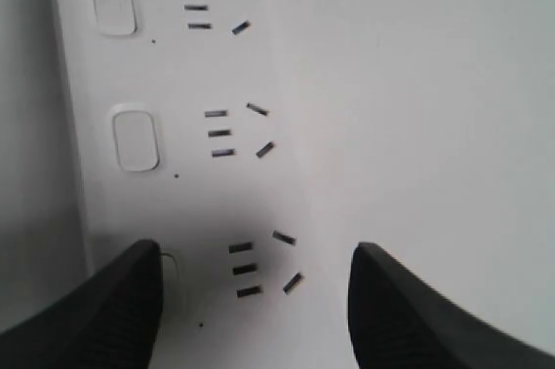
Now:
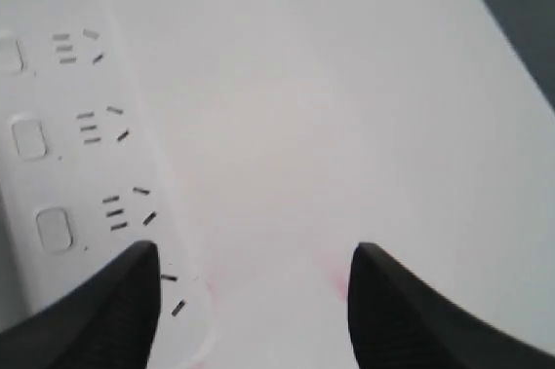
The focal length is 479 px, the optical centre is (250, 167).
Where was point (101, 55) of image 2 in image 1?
[245, 23]
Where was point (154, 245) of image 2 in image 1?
on the gripper
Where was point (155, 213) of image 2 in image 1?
[301, 276]
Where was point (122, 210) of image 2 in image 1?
[255, 267]
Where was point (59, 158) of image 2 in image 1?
[177, 176]
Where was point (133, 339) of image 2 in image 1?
on the gripper
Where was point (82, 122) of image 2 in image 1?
[212, 122]
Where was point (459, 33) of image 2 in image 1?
out of view
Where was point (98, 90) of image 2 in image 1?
[238, 74]
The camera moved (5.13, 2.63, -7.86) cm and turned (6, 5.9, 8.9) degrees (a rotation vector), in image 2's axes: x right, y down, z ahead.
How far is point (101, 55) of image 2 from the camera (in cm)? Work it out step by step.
Match in image 1: (245, 23)
Lens distortion: small
With the camera's turn undone = (245, 23) rotated by (-6, -5.9, -8.9) degrees = (178, 81)
Disparity in x = 178 - 101 = 77 px
Pixels from centre = 178 - 250 = -72 px
Depth = (focal length * move right - pixels from centre * move ahead) / disparity = (479 * 5.13 - (-72) * (-7.86)) / 77 = (2457.27 - 565.92) / 77 = 1891.35 / 77 = 24.6 cm
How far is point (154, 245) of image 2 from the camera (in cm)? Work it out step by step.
Match in image 1: it moves with the camera, so can't triangulate
Estimated depth: about 11.4 cm
